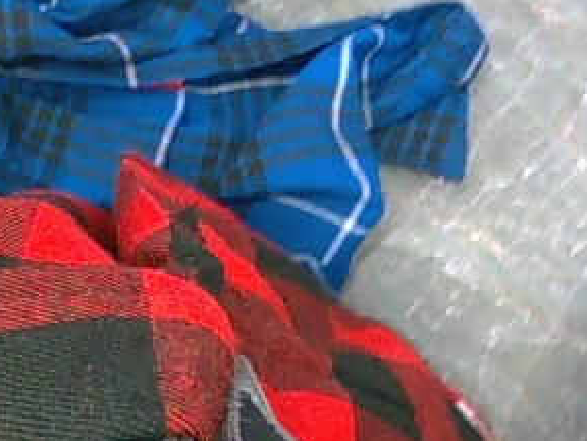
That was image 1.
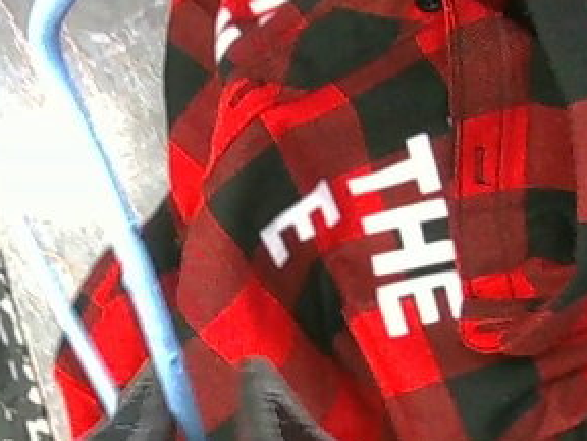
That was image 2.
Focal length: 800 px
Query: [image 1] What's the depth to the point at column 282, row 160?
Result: ~358 millimeters
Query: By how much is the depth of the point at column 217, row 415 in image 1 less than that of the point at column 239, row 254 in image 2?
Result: 206 millimeters
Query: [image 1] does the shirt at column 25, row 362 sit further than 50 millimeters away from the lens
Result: yes
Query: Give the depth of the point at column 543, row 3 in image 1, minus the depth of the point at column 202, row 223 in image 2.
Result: 145 millimeters
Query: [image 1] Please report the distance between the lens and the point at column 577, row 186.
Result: ~439 millimeters
